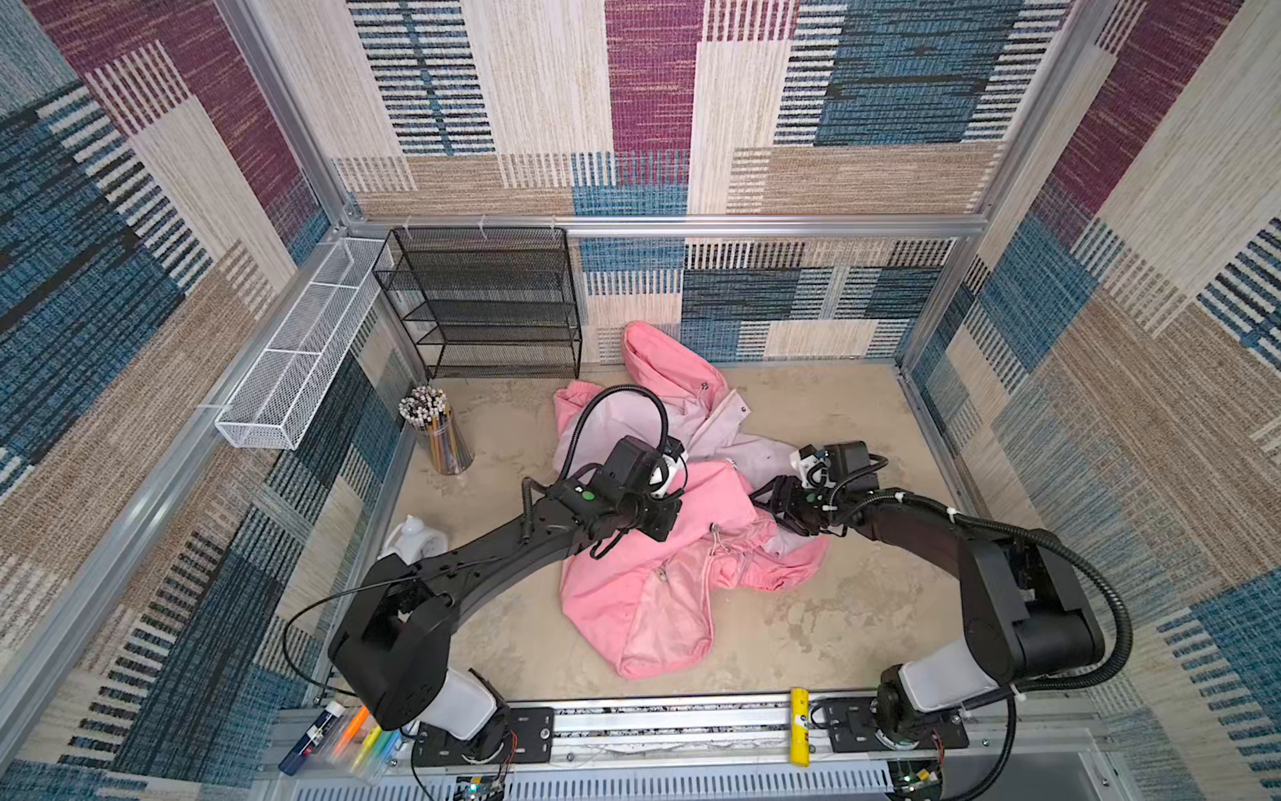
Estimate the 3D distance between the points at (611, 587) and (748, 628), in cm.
23.8
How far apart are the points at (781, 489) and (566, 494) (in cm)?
39.6
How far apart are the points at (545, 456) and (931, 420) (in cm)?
88.2
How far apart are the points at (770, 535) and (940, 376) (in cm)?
58.6
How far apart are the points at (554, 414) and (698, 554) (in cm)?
46.6
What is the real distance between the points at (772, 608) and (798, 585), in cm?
6.0
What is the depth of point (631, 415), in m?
1.058
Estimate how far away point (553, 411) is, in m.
1.115
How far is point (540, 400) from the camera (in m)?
1.167
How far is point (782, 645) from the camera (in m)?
0.830
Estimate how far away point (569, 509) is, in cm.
58.3
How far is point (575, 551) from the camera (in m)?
0.597
